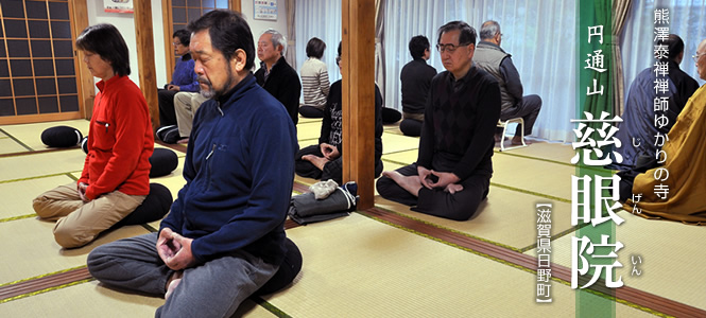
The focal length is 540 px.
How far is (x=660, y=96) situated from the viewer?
3729 millimetres

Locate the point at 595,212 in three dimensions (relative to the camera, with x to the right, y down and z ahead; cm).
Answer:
(130, 29, 287)

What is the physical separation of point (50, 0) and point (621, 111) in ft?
23.0

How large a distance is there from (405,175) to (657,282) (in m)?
1.63

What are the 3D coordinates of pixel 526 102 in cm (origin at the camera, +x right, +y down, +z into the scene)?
(173, -57, 538)

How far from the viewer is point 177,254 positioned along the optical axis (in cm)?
179

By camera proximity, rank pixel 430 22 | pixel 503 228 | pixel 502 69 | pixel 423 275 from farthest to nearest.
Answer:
pixel 430 22
pixel 502 69
pixel 503 228
pixel 423 275

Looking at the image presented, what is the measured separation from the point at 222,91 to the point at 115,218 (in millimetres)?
1221

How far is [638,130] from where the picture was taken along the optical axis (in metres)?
3.94

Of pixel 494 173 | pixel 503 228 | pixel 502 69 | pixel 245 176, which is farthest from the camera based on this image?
pixel 502 69

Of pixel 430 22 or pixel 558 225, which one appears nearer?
pixel 558 225

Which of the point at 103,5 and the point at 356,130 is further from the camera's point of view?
the point at 103,5

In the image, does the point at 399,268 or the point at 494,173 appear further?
the point at 494,173

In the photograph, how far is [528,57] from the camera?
588 cm

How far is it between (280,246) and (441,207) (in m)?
1.34

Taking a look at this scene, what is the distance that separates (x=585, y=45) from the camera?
5.46 m

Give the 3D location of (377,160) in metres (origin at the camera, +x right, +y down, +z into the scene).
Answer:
(0.18, 0.01, 3.86)

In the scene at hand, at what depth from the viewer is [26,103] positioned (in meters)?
7.08

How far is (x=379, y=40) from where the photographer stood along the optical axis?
7457mm

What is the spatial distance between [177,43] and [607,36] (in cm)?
429

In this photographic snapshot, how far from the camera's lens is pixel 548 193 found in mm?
3547

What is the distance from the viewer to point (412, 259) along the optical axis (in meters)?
2.43

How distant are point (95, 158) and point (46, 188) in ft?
4.18
